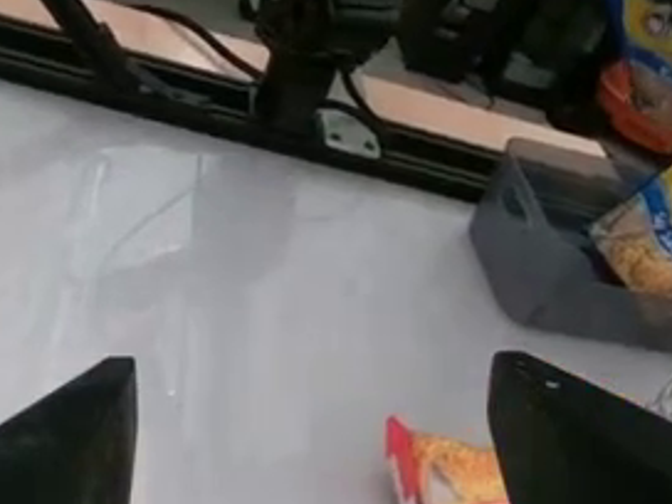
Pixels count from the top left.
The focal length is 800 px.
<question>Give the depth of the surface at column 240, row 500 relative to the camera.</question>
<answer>16.1 in</answer>
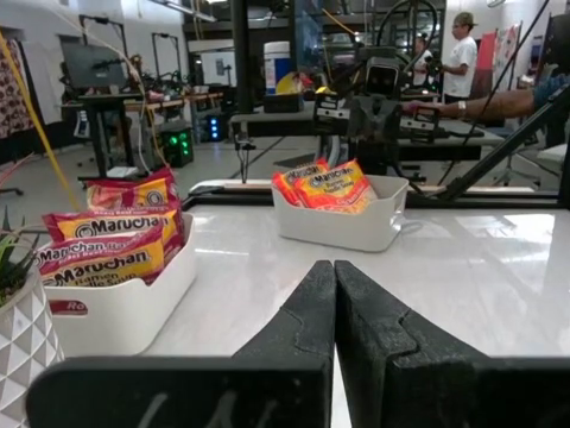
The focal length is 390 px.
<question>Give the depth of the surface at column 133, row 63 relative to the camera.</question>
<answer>187.3 in</answer>
